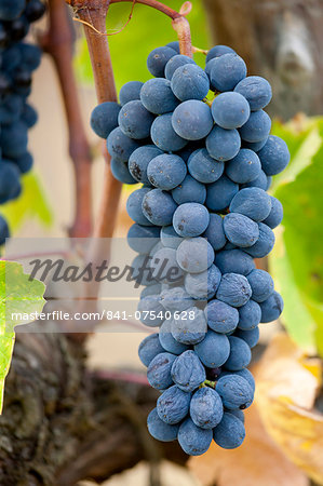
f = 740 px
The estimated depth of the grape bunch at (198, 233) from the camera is 26.9 centimeters.
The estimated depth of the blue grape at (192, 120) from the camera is 26.2 centimeters.
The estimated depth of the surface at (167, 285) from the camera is 28.6 centimeters.
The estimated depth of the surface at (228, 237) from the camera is 27.3 centimeters.
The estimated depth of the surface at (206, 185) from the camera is 28.2 centimeters.
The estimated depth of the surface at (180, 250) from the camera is 27.2 centimeters.
